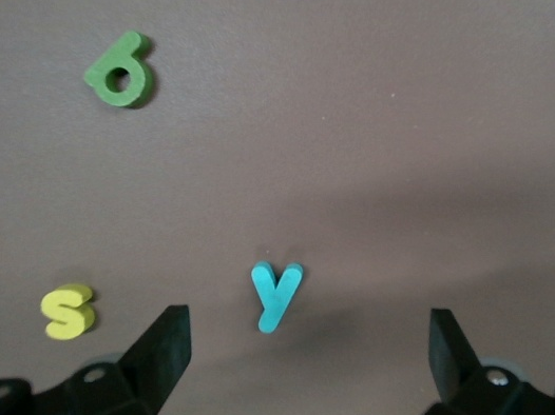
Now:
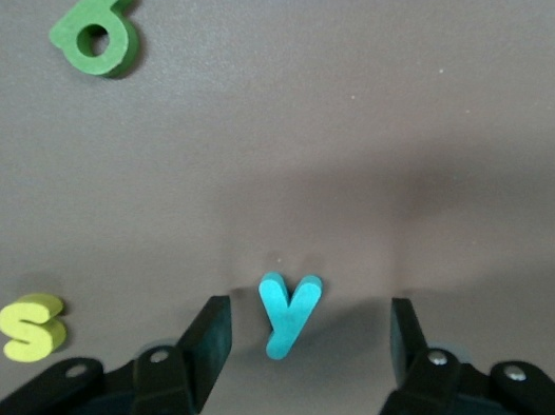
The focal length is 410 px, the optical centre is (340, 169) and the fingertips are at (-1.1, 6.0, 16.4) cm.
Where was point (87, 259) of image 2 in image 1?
[111, 254]
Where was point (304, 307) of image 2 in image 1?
[288, 289]
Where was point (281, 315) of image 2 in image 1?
[269, 296]
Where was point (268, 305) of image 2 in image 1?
[259, 288]
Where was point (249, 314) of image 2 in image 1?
[245, 294]
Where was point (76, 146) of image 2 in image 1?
[103, 163]
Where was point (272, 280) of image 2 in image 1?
[262, 267]
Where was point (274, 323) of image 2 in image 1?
[264, 303]
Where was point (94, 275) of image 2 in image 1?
[117, 267]
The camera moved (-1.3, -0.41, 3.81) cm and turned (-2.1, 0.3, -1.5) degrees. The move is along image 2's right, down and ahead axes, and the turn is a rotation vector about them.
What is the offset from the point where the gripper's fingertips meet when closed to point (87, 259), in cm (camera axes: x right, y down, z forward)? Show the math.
In image 1: (111, 254)
Lens distortion: small
Without the rotation = (111, 254) rotated by (2.1, -0.3, 1.5) degrees = (108, 233)
Disparity in y = 233 - 259 = -26 px
Pixels from centre = 233 - 169 = 64 px
Depth = (focal length × move down - pixels from centre × move ahead) / disparity = (410 × (-0.41) - 64 × 3.81) / (-26) = (-168.1 - 243.84) / (-26) = -411.94 / (-26) = 15.8 cm
Right of the camera ≈ -9.9 cm
Down from the camera ≈ 3.5 cm
From the fingertips = (right, down, depth) - fingertips = (-9.9, 3.5, 15.8) - (-1.1, 6.0, 16.4) = (-8.8, -2.5, -0.6) cm
Between the fingers? no
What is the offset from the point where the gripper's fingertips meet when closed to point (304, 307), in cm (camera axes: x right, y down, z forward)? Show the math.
In image 1: (288, 289)
Lens distortion: small
Without the rotation = (288, 289) rotated by (2.1, -0.3, 1.5) degrees = (283, 272)
Disparity in y = 272 - 307 = -35 px
Pixels from centre = 272 - 169 = 103 px
Depth = (focal length × move down - pixels from centre × move ahead) / disparity = (410 × (-0.41) - 103 × 3.81) / (-35) = (-168.1 - 392.43) / (-35) = -560.53 / (-35) = 16.0 cm
Right of the camera = (x - centre x) × depth / focal length = (304 - 340) × 16.0 / 410 = -1.4 cm
Down from the camera = (y - centre y) × depth / focal length = (307 - 169) × 16.0 / 410 = 5.4 cm
From the fingertips = (right, down, depth) - fingertips = (-1.4, 5.4, 16.0) - (-1.1, 6.0, 16.4) = (-0.3, -0.6, -0.4) cm
Between the fingers? yes
